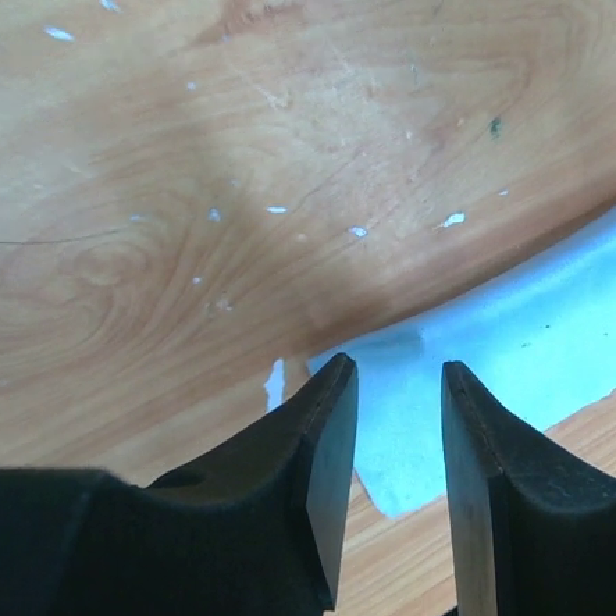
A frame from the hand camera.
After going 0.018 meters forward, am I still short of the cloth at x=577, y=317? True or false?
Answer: True
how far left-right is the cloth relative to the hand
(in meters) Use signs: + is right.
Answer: 0.055
